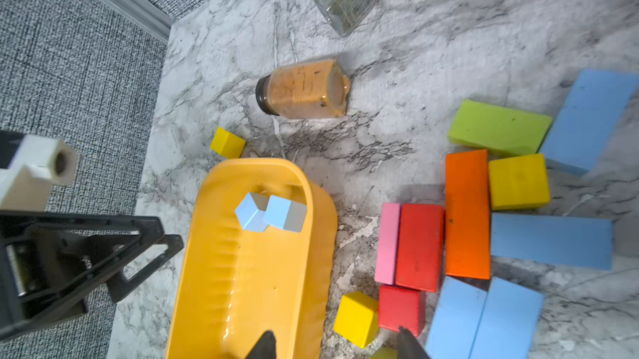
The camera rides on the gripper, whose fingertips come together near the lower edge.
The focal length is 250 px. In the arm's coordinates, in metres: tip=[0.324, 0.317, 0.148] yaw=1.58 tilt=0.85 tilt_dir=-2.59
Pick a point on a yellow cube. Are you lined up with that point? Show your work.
Yellow cube: pixel (355, 318)
Spot straight below the gripper: (410, 310)
Offset right in the image ≈ -0.044 m
Offset up in the image ≈ -0.009 m
Image right, in the arm's axes = (cos(yaw), sin(yaw)) = (cos(1.58), sin(1.58)) = (-0.009, 1.000)
Image up, in the arm's axes = (-sin(yaw), cos(yaw)) = (-1.000, -0.009)
Move = offset right × image right + offset up × image up = -0.044 × (-0.009, 1.000) + (-0.009) × (-1.000, -0.009) = (0.009, -0.044) m
Target = tip + move = (0.324, 0.317) + (0.009, -0.044) = (0.333, 0.273) m
Distance to move = √(0.009² + (-0.044)²) = 0.045 m
Lined up (within 0.02 m)? 0.045 ≥ 0.02, so no
